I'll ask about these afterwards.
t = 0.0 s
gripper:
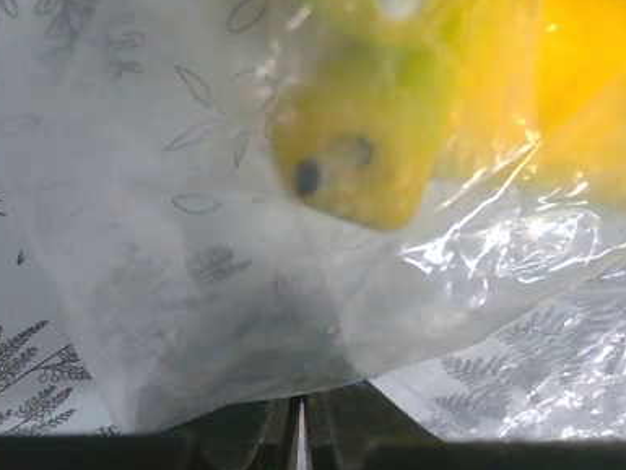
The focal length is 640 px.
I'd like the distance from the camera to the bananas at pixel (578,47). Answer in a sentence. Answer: The camera sees the bananas at pixel (578,47) at a depth of 110 mm.
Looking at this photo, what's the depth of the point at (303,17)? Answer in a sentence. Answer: Seen from the camera, the point at (303,17) lies at a depth of 97 mm.
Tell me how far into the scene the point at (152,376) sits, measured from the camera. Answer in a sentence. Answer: The z-distance from the camera to the point at (152,376) is 140 mm.
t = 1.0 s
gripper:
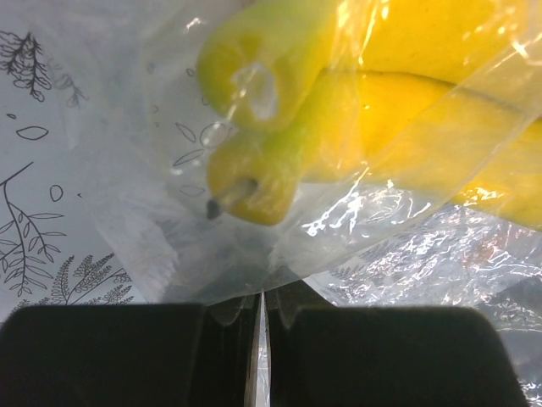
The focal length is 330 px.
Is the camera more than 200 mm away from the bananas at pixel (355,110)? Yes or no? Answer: no
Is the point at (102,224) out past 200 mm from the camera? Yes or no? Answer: no
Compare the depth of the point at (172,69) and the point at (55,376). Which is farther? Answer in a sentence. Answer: Between the point at (55,376) and the point at (172,69), the one that lies farther from the camera is the point at (172,69).
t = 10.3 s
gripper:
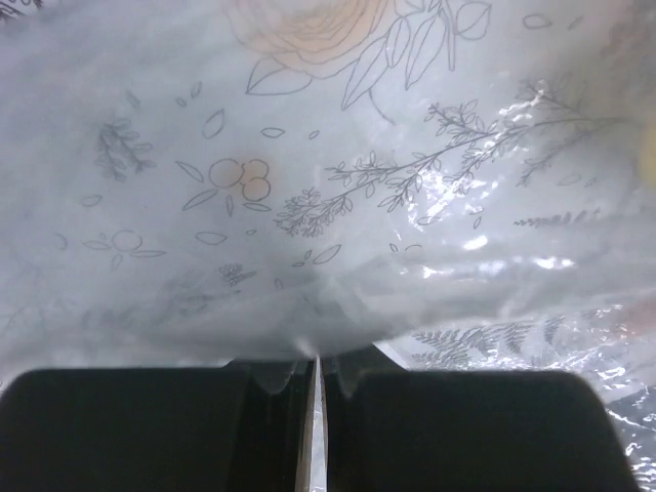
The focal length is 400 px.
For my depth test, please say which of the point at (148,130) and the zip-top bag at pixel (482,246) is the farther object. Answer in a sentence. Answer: From the camera's viewpoint, the farther of the point at (148,130) and the zip-top bag at pixel (482,246) is the zip-top bag at pixel (482,246).
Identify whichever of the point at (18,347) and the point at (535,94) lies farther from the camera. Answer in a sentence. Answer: Between the point at (18,347) and the point at (535,94), the object deeper in the scene is the point at (18,347).
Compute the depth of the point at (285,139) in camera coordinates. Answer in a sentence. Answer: Along the camera's viewing axis, the point at (285,139) is 106 mm out.
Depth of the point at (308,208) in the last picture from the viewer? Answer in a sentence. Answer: The range from the camera to the point at (308,208) in the last picture is 122 mm.
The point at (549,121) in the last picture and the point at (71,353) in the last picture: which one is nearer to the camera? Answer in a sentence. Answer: The point at (549,121) in the last picture and the point at (71,353) in the last picture differ in depth, and the closer of them is the point at (549,121) in the last picture.
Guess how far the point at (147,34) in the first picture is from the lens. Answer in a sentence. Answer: The point at (147,34) in the first picture has a depth from the camera of 95 mm.
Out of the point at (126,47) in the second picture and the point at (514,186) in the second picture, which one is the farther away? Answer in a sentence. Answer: Comparing the point at (126,47) in the second picture with the point at (514,186) in the second picture, the object at greater depth is the point at (514,186) in the second picture.
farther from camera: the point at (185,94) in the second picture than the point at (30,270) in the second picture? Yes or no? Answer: no
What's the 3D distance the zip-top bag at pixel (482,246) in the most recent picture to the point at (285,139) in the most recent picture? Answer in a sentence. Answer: The distance separating the zip-top bag at pixel (482,246) in the most recent picture and the point at (285,139) in the most recent picture is roughly 86 mm.
